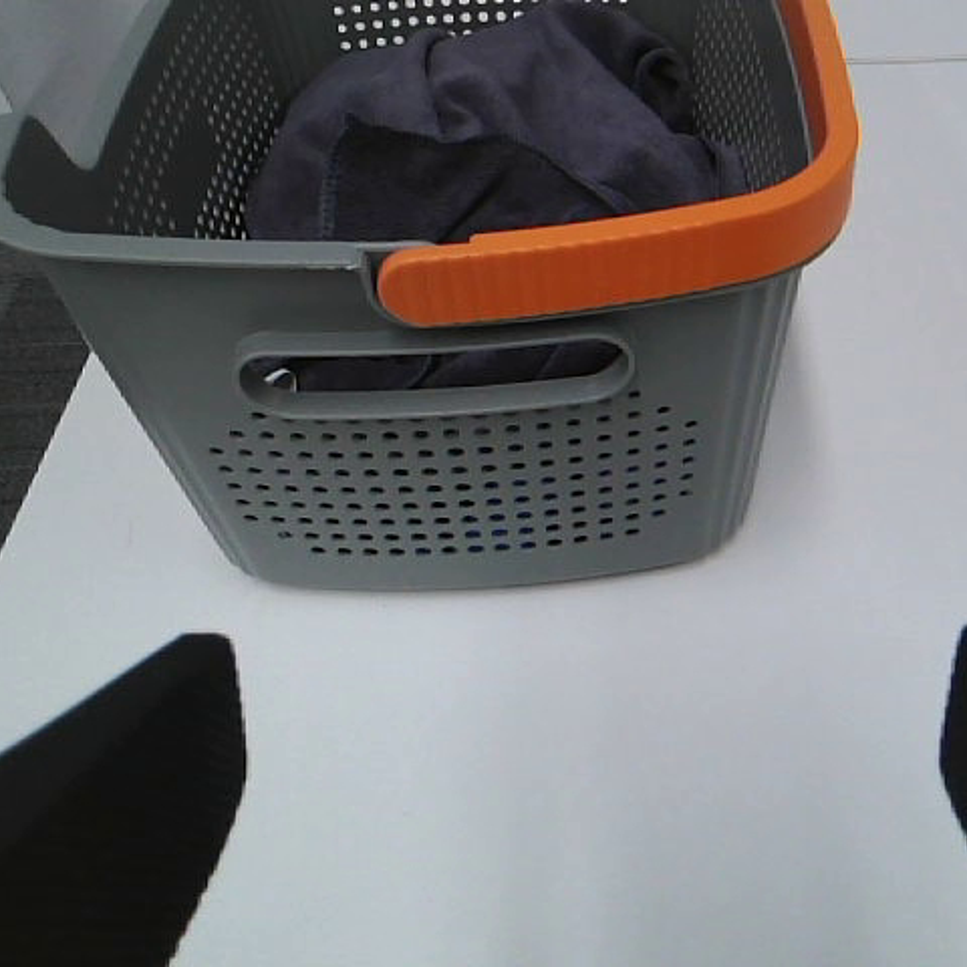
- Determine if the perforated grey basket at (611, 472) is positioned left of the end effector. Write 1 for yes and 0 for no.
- 0
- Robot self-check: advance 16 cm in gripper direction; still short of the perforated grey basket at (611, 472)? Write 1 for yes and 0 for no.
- 1
